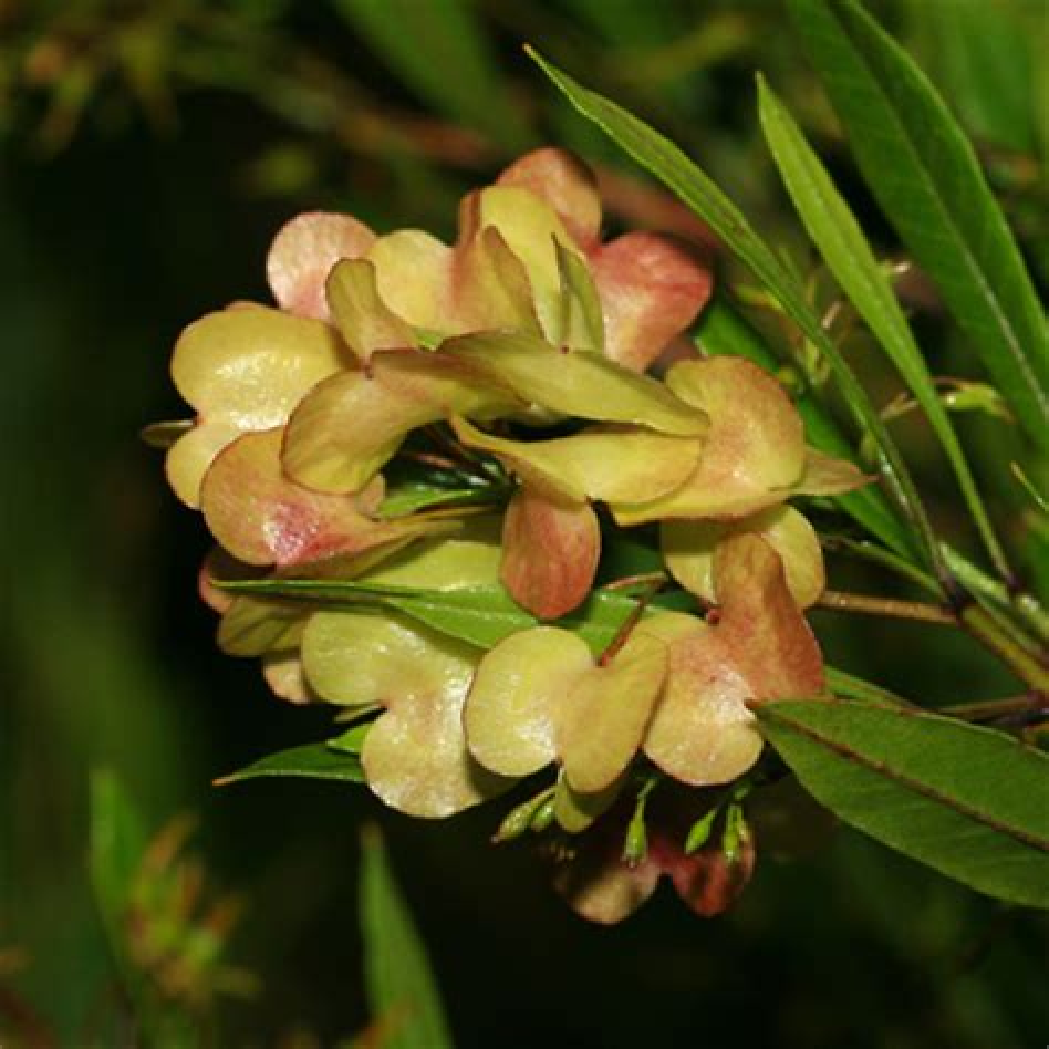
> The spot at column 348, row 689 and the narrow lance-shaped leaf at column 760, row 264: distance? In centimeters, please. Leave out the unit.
6.1
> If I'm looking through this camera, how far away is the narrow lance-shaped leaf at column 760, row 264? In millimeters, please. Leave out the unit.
314
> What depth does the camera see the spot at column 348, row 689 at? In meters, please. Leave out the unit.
0.325
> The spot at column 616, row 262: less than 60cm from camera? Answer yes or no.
Yes.
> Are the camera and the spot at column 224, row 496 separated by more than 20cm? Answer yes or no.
Yes.
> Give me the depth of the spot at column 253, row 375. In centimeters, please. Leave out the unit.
33.2
